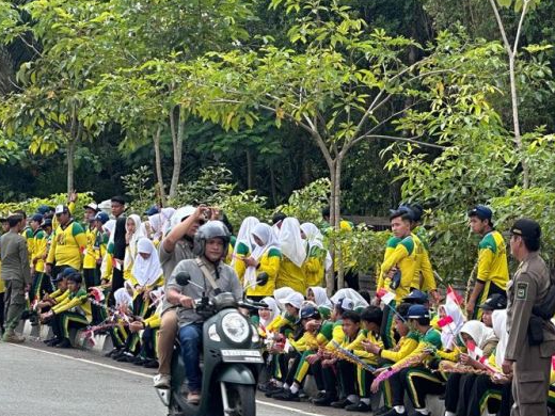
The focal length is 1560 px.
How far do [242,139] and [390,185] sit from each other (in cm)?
395

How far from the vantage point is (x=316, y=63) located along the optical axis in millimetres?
19832

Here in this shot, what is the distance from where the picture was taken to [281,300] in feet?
56.9

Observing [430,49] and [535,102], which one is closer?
[430,49]

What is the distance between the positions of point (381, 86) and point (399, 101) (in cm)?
1393

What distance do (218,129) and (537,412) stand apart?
83.0 ft

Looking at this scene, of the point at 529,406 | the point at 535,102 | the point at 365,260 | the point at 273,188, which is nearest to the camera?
the point at 529,406

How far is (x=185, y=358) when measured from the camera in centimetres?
1267

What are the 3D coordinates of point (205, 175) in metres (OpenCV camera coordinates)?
(-1.36, -0.62, 29.75)

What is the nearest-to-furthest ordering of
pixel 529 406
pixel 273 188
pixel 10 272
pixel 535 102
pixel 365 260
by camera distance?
pixel 529 406 → pixel 365 260 → pixel 10 272 → pixel 535 102 → pixel 273 188

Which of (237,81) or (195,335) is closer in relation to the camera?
(195,335)

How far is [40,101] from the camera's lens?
2715 centimetres

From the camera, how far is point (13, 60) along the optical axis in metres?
40.3

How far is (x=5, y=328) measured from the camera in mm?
24080

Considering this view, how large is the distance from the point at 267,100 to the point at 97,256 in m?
3.93

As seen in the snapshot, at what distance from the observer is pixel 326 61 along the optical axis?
19.7 metres

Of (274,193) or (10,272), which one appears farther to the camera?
(274,193)

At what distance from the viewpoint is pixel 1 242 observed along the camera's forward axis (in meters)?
23.6

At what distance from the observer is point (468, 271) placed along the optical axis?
18.2 meters

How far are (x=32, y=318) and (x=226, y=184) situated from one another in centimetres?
866

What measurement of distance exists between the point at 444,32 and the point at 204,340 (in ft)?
32.0

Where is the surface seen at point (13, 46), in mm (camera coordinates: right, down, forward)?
(-6751, -4129, 40453)

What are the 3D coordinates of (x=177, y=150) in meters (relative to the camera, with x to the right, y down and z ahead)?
(-1.58, -0.90, 24.84)
